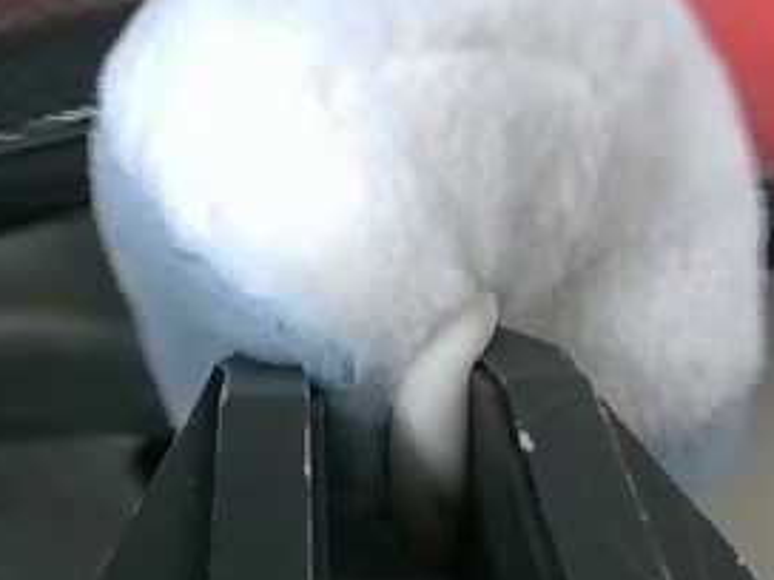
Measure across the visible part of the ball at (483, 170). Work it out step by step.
Real size ~ 6.1 cm
Edge pixels: (92, 170), (758, 170)
Size in pixels = 758 - 92 = 666 px
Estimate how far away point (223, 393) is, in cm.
8.0
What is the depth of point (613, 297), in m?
0.097
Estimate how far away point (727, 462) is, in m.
0.104
